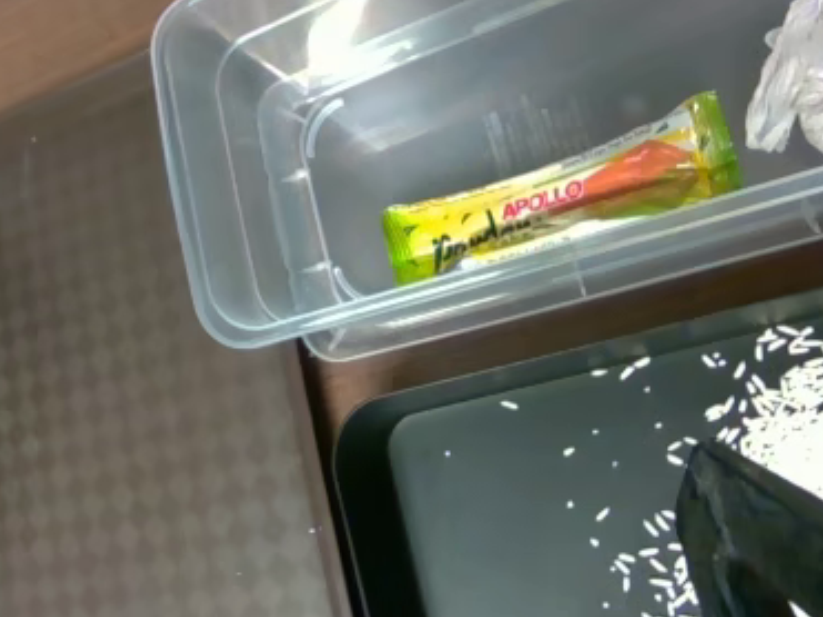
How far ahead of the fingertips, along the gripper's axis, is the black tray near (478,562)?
Approx. 5.4 inches.
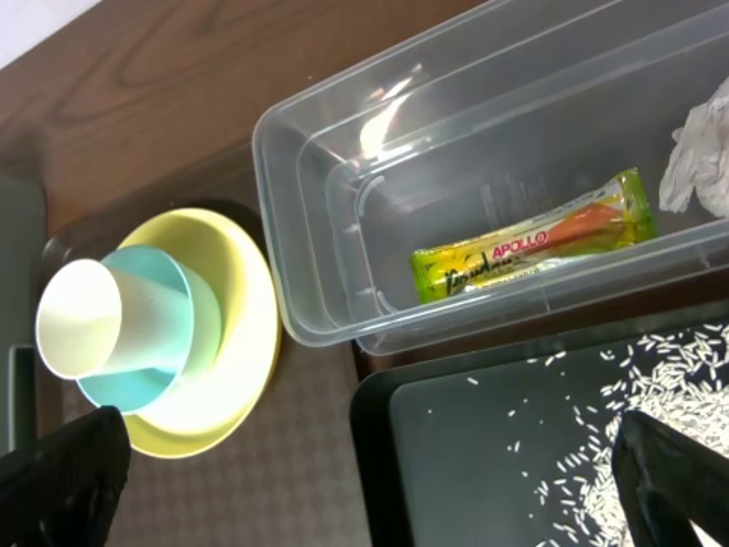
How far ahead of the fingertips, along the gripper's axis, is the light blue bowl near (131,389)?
Approx. 8.5 inches.
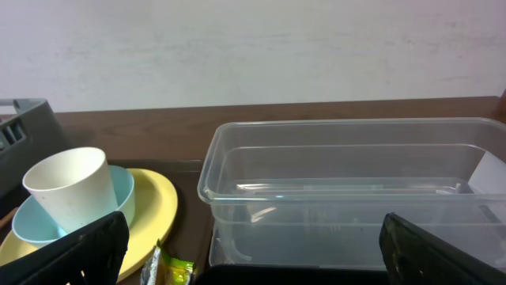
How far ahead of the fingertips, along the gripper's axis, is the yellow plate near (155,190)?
Approx. 8.5 inches.
